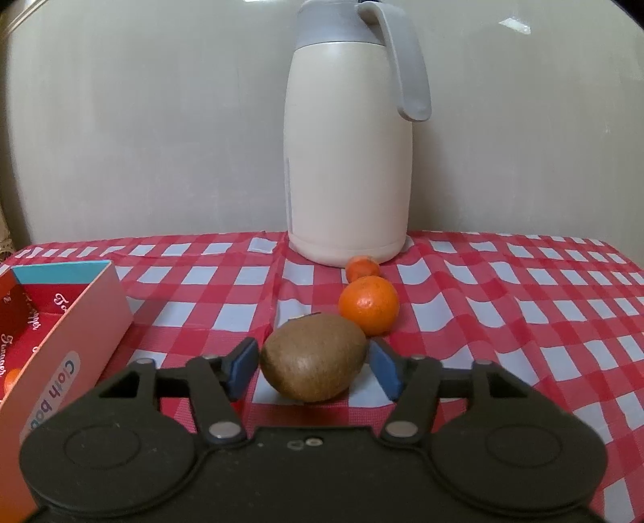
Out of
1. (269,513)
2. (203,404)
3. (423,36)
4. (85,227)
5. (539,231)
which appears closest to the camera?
(269,513)

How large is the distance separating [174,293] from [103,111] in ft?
1.147

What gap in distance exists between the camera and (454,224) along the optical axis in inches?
15.88

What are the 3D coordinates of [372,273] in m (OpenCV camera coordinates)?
(0.049, 0.000, 0.245)

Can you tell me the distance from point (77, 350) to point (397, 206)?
0.290m

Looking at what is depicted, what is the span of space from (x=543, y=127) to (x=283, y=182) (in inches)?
16.04

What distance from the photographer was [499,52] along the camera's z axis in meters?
0.270

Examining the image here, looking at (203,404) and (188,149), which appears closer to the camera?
(203,404)

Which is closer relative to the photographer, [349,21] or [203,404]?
[203,404]

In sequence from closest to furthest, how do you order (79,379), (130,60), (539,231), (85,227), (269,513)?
(269,513) < (79,379) < (130,60) < (539,231) < (85,227)

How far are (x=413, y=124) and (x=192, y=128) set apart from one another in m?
0.298

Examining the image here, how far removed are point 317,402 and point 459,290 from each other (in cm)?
15.5

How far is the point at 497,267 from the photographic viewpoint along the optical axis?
0.908 feet

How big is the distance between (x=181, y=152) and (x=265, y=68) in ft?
0.543

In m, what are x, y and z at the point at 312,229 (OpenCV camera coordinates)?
(0.000, -0.041, 0.281)

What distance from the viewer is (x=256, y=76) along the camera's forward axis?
322 mm

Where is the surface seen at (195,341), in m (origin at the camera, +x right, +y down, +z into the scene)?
(-0.087, 0.051, 0.207)

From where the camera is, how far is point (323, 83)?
21.3 cm

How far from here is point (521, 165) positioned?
348 millimetres

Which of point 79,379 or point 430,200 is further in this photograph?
point 430,200

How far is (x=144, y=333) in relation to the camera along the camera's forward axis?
0.212 meters

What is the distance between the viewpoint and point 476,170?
0.361 m

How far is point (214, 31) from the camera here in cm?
28.7
